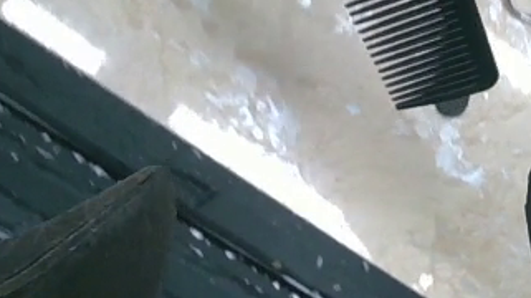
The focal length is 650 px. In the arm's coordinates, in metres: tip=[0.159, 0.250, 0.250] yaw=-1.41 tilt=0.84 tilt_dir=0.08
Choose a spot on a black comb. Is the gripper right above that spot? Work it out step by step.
Black comb: pixel (411, 10)
Going straight down, the gripper lands at: (318, 116)
Offset right in the image ≈ 0.014 m
Offset up in the image ≈ 0.039 m
Image right, in the arm's axes = (cos(yaw), sin(yaw)) = (cos(-1.41), sin(-1.41)) = (0.160, -0.987)
Image up, in the arm's axes = (-sin(yaw), cos(yaw)) = (0.987, 0.160)
Move = offset right * image right + offset up * image up = 0.014 * (0.160, -0.987) + 0.039 * (0.987, 0.160) = (0.041, -0.008) m
Goal = tip + move = (0.159, 0.250) + (0.041, -0.008) = (0.200, 0.242) m
Distance to move = sqrt(0.041^2 + (-0.008)^2) = 0.042 m
Lined up (within 0.02 m)? 0.042 >= 0.02, so no
